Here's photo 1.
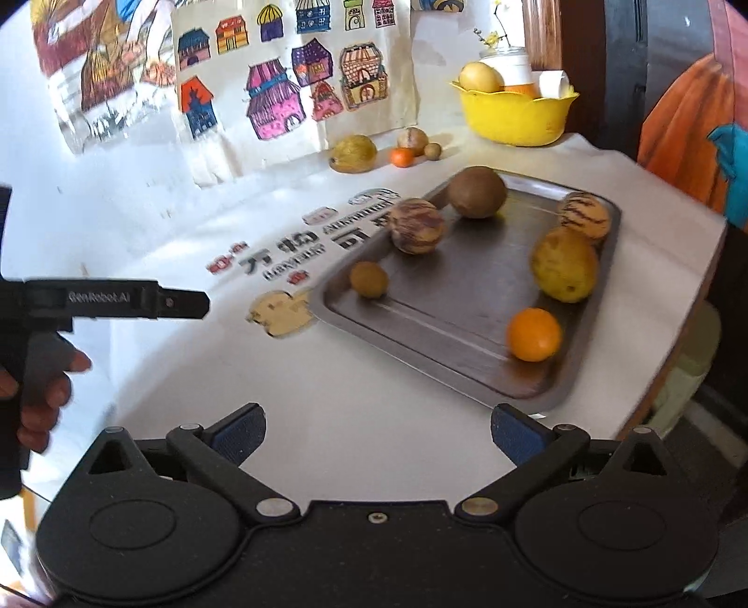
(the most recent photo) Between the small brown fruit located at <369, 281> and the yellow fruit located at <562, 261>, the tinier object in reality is the small brown fruit.
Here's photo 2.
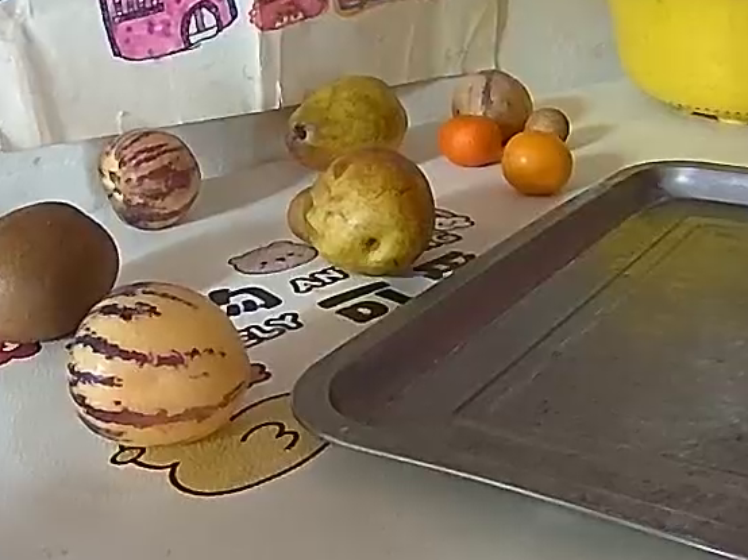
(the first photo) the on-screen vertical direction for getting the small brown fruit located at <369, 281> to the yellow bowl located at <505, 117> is up
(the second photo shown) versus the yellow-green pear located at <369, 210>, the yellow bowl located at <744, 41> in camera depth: farther
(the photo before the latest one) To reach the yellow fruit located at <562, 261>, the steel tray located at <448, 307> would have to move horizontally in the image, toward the right.
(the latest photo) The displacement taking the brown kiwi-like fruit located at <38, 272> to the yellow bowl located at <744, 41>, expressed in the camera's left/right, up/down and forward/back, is 332 millimeters right, 168 millimeters up and 208 millimeters forward.
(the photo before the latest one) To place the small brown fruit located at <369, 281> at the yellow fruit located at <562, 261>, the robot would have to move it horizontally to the right in the image.
